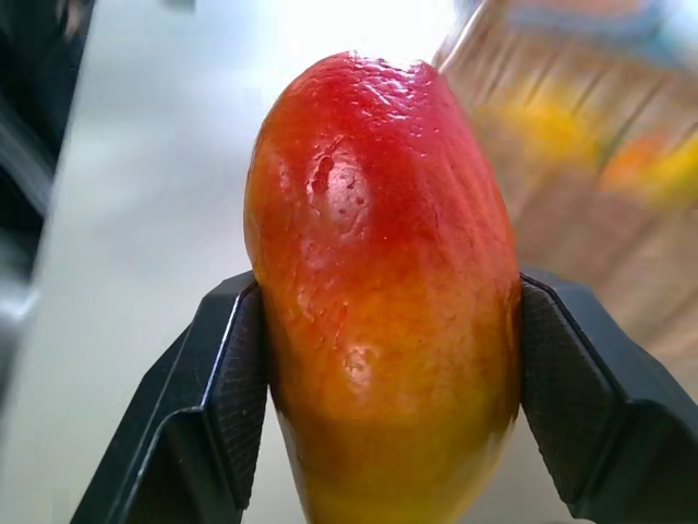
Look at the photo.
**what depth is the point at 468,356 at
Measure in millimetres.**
69 millimetres or so.

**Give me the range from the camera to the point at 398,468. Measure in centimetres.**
Approximately 6.8 centimetres.

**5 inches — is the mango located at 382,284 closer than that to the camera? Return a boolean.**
true

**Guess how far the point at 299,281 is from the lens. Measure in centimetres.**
About 7.2 centimetres from the camera.

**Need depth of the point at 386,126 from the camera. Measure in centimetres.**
Around 7.8 centimetres.

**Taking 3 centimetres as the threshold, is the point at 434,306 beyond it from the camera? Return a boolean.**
true

